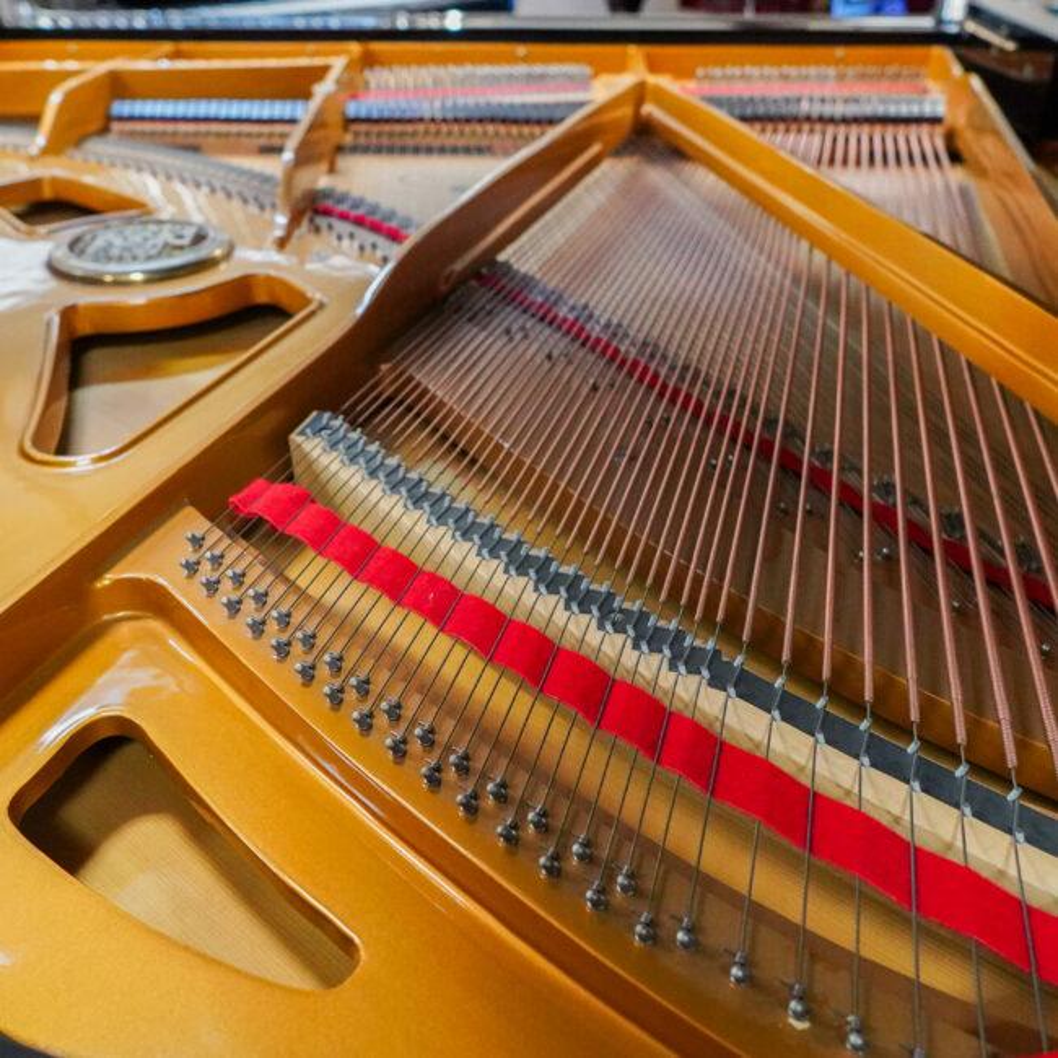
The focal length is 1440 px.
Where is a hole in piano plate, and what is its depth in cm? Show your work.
Position in the image: (181, 870)
Edge pixels: (54, 782), (344, 980)
Size in the image = √((344 - 54)² + (980 - 782)²) = 351 px
Physical size ≈ 16.8 cm
Depth = focal length × physical size / size in the image = 1440 × 16.8 / 351 = 68.9 cm
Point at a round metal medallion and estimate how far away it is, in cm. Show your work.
Position in the image: (139, 251)
Edge pixels: (48, 259), (230, 241)
Size in the image = √((230 - 48)² + (259 - 241)²) = 183 px
Physical size ≈ 12.4 cm
Depth = focal length × physical size / size in the image = 1440 × 12.4 / 183 = 97.6 cm
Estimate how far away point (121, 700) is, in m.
0.71
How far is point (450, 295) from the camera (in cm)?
98.6
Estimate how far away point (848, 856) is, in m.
0.66
